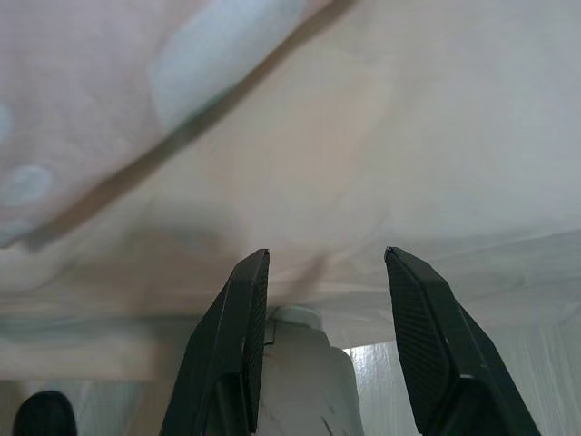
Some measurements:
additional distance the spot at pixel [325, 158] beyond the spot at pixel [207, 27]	5 cm
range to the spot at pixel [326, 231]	17 cm
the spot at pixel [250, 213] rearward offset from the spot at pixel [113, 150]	4 cm
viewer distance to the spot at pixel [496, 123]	18 cm
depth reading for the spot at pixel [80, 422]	48 cm
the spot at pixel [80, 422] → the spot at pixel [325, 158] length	52 cm
